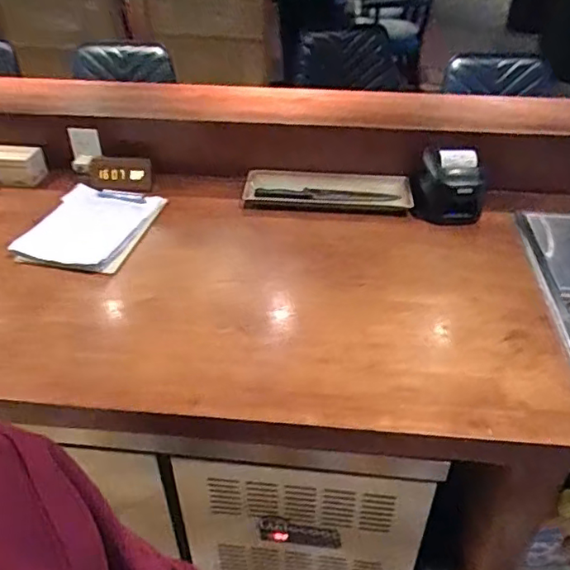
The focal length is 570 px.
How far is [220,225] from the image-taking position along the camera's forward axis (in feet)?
4.326

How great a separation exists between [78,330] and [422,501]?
0.657 m

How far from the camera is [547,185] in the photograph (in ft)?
4.340

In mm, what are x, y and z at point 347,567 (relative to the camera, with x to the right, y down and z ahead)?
(121, 549, 1104)

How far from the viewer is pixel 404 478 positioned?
904mm

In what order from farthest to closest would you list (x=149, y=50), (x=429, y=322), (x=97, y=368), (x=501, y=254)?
(x=149, y=50) > (x=501, y=254) > (x=429, y=322) > (x=97, y=368)

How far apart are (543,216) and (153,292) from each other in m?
0.896

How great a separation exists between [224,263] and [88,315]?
0.281 metres

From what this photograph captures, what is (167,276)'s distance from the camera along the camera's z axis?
1.123 m

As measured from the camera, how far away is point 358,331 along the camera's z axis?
3.294 feet

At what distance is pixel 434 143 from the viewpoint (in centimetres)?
127.6

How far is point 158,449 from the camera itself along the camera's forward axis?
92.7 cm

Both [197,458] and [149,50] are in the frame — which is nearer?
[197,458]

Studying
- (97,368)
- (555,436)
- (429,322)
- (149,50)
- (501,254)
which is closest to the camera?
(555,436)

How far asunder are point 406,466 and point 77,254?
35.53 inches

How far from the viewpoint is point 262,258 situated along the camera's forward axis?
1.157 metres

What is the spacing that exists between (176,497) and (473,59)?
5.411 ft

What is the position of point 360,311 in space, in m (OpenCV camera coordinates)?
(0.139, 0.049, 1.045)

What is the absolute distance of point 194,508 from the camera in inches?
40.92

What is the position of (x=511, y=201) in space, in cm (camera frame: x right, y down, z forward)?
(52.2, -19.1, 130.8)

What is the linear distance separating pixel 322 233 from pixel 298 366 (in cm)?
41.4

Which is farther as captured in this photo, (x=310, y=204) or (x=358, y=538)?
(x=310, y=204)

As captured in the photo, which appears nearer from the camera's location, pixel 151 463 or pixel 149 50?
pixel 151 463
